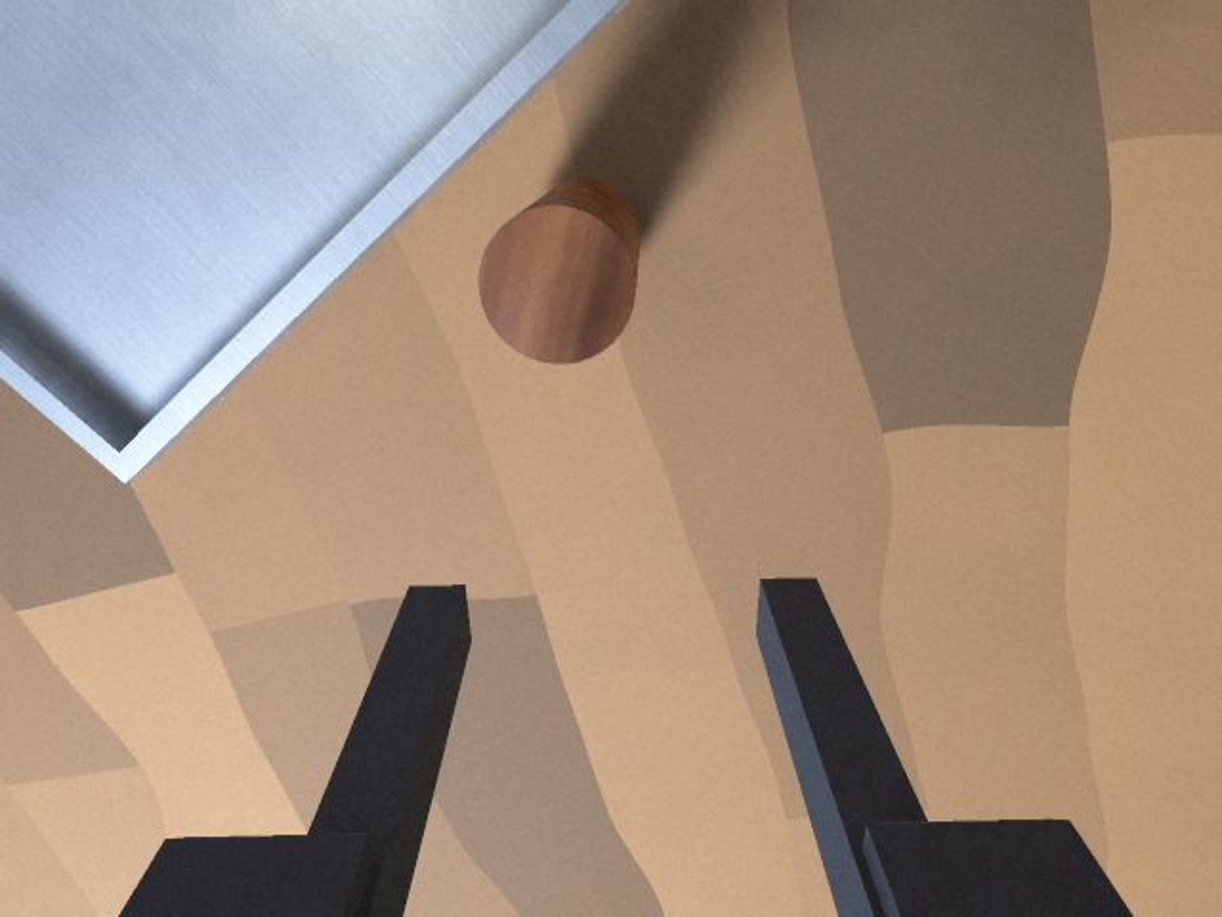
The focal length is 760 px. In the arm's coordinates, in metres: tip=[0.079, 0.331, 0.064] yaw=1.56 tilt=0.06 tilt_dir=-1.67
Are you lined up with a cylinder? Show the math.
Cylinder: pixel (564, 274)
Where the gripper would land: (629, 408)
Gap right in the image: about -0.007 m
Gap up in the image: about 0.044 m
Image right, in the arm's axes = (cos(yaw), sin(yaw)) = (cos(1.56), sin(1.56)) = (0.011, 1.000)
Image up, in the arm's axes = (-sin(yaw), cos(yaw)) = (-1.000, 0.011)
Move = gap right * image right + gap up * image up = -0.007 * (0.011, 1.000) + 0.044 * (-1.000, 0.011) = (-0.044, -0.007) m
New position = tip + move = (0.079, 0.331) + (-0.044, -0.007) = (0.035, 0.324) m
Length of the move = sqrt((-0.044)^2 + (-0.007)^2) = 0.045 m
Lined up (within 0.02 m)? 0.045 >= 0.02, so no
